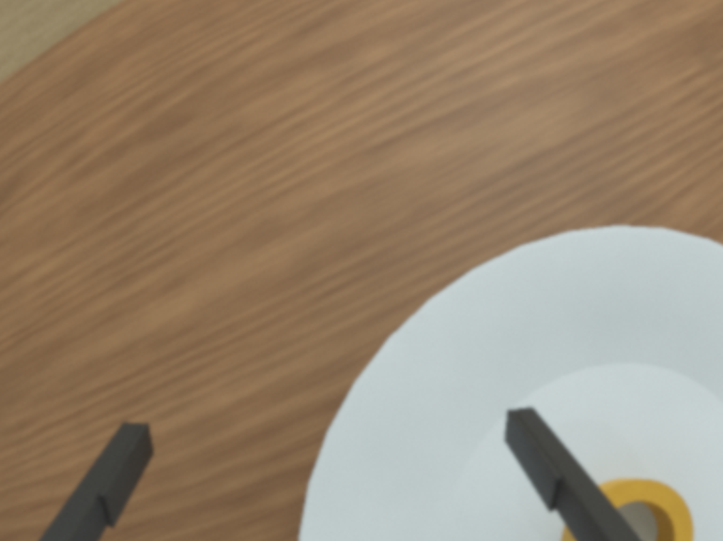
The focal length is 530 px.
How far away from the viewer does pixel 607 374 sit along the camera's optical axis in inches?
7.69

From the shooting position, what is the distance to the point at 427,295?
225 mm

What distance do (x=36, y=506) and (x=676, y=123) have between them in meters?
0.378

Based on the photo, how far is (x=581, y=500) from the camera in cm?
9.9

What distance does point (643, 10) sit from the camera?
0.842 feet

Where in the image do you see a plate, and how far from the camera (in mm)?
(630, 401), 190 mm

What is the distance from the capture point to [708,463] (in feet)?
0.570

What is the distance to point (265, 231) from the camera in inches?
9.82

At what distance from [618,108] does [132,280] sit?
26.2cm

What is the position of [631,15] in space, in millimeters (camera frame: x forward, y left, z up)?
(257, -161, 143)

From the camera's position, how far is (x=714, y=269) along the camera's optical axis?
0.184 m

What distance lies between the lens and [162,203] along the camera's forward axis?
0.875 ft

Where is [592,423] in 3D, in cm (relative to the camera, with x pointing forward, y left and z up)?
(19.0, -9.1, -6.0)
